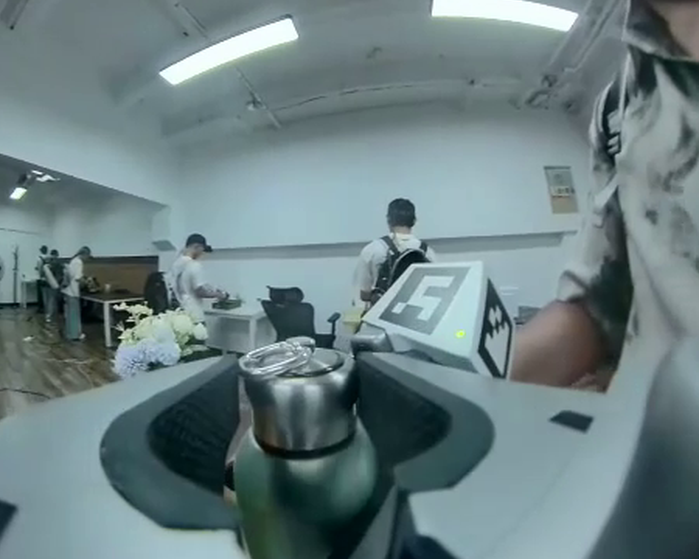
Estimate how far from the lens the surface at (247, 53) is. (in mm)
1120 millimetres.
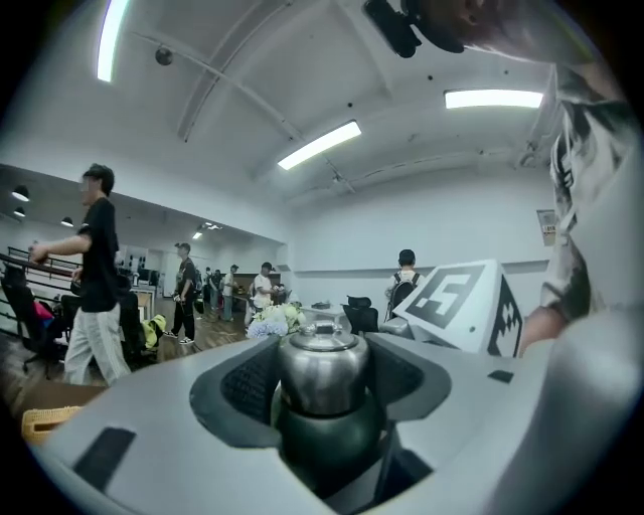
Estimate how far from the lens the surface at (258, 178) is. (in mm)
2691 millimetres.
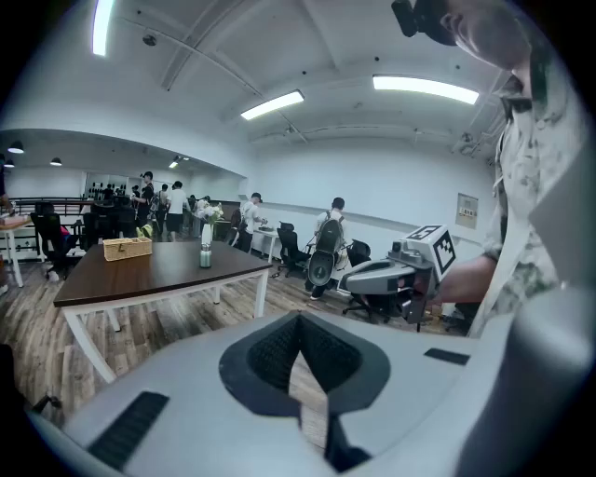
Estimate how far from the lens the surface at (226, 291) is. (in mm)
1823 millimetres.
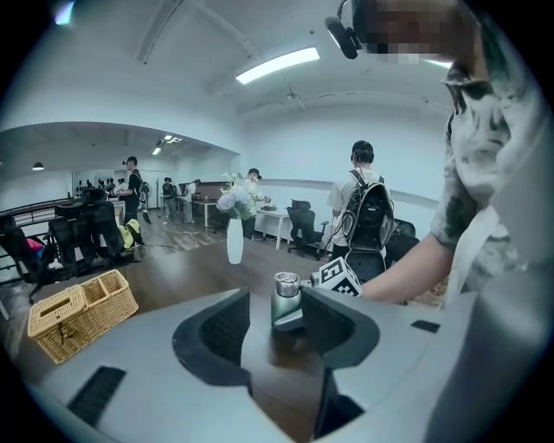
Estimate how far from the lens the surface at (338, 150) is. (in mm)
2139 millimetres.
